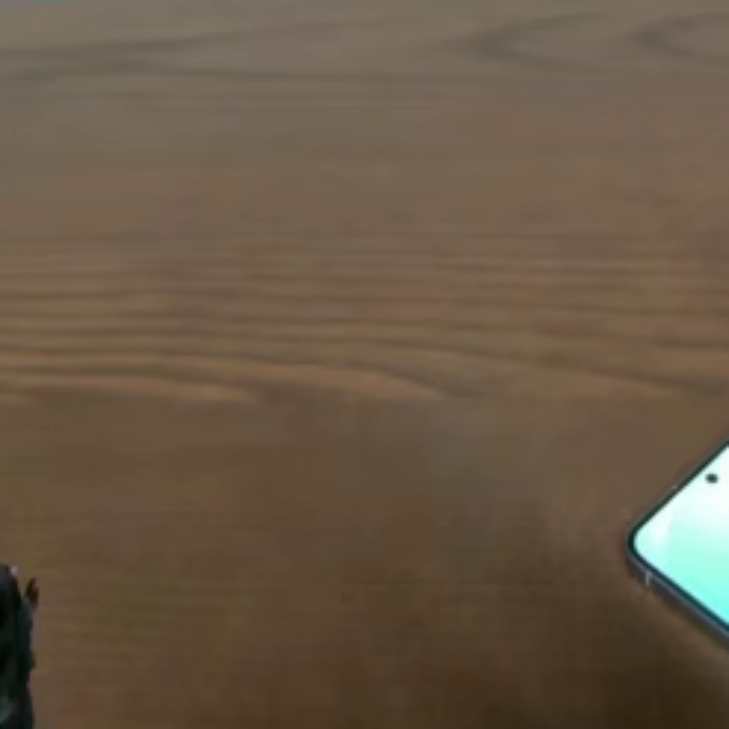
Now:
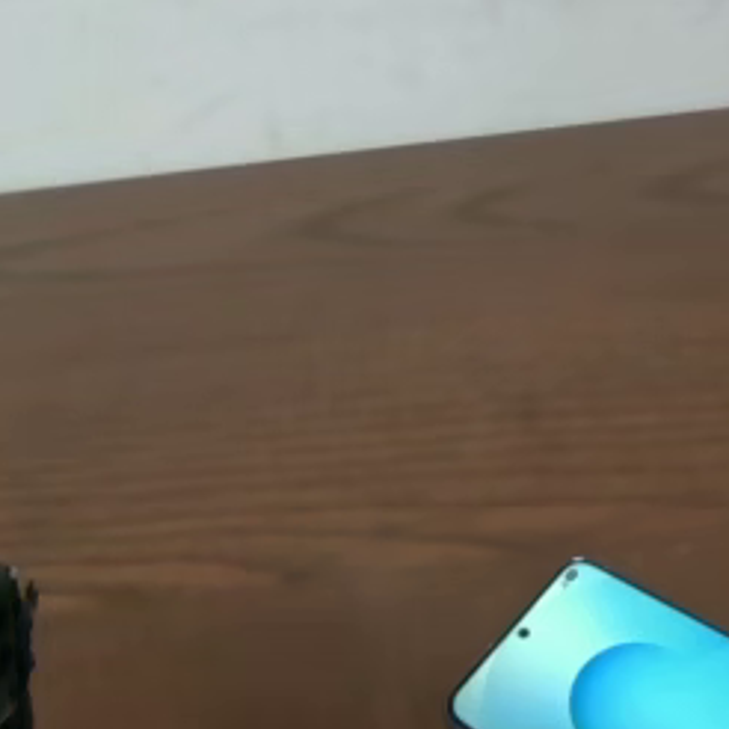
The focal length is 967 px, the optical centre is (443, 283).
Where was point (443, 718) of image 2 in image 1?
[620, 551]
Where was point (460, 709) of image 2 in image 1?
[641, 546]
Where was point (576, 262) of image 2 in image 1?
out of view
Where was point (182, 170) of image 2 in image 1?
out of view
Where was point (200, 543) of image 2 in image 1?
[362, 351]
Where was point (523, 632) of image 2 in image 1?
[710, 477]
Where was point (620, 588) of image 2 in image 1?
out of view
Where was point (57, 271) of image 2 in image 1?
[212, 69]
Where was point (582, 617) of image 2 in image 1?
out of view
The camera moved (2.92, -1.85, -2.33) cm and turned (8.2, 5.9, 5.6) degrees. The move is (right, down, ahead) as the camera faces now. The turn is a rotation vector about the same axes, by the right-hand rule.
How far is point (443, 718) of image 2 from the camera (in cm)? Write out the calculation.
Same point in image 1: (620, 551)
Lens distortion: small
Without the rotation = (620, 551) rotated by (-8.2, -5.9, -5.6) degrees = (558, 687)
Disparity in x = 558 − 443 = 115 px
Pixels from centre = 558 − 443 = 115 px
Depth = (focal length × move right − pixels from centre × move ahead) / disparity = (967 × 2.92 − 115 × (-2.33)) / 115 = (2823.64 − (-267.95)) / 115 = 3091.59 / 115 = 26.9 cm
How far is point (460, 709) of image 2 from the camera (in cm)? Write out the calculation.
Same point in image 1: (641, 546)
Lens distortion: small
Without the rotation = (641, 546) rotated by (-8.2, -5.9, -5.6) degrees = (578, 679)
Disparity in x = 578 − 460 = 118 px
Pixels from centre = 578 − 443 = 135 px
Depth = (focal length × move right − pixels from centre × move ahead) / disparity = (967 × 2.92 − 135 × (-2.33)) / 118 = (2823.64 − (-314.55)) / 118 = 3138.19 / 118 = 26.6 cm
